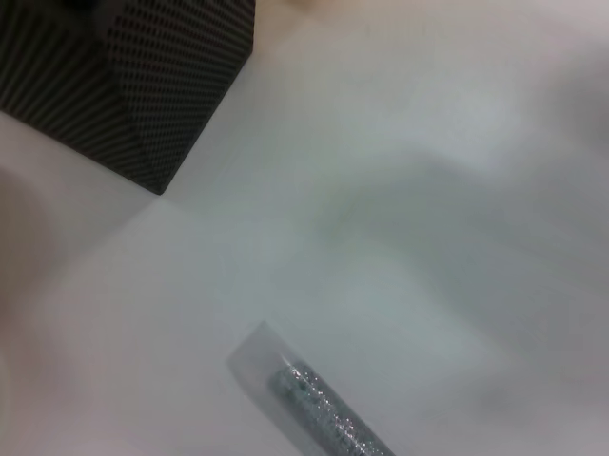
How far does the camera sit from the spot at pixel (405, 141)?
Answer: Close to 23.2 cm.
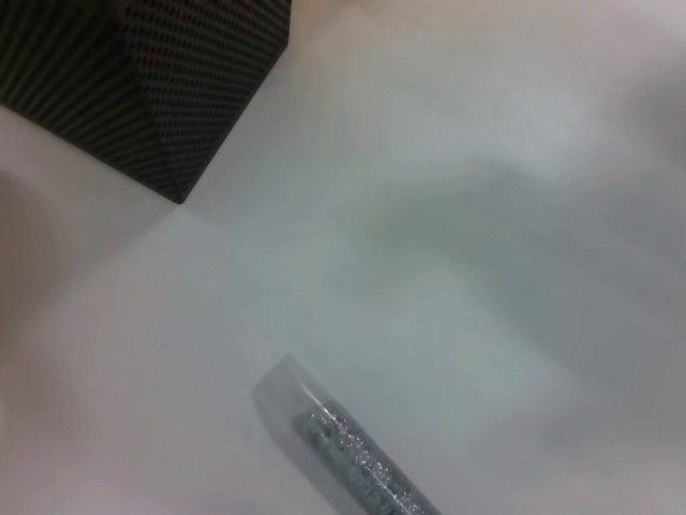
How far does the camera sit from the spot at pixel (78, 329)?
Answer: Close to 19.9 cm.
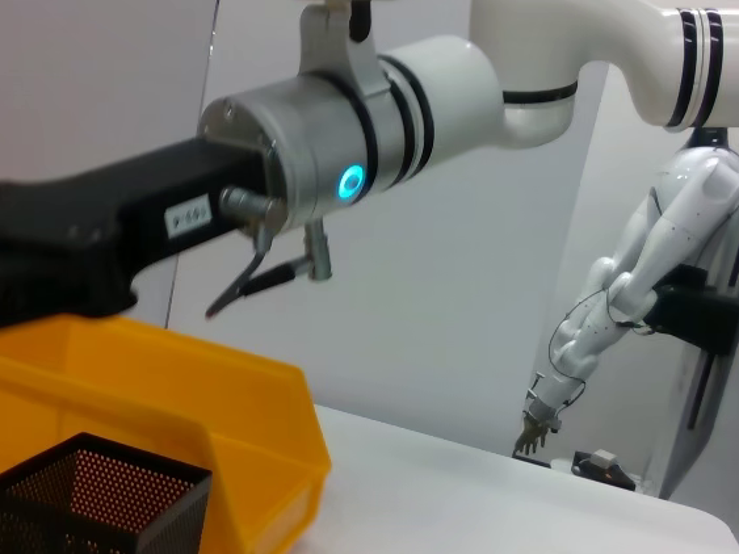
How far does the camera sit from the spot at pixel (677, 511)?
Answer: Close to 75.9 cm.
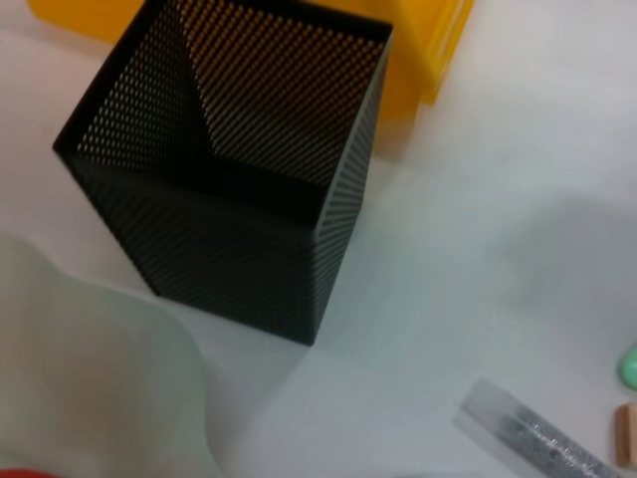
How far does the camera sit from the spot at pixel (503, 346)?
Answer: Close to 24.8 cm.
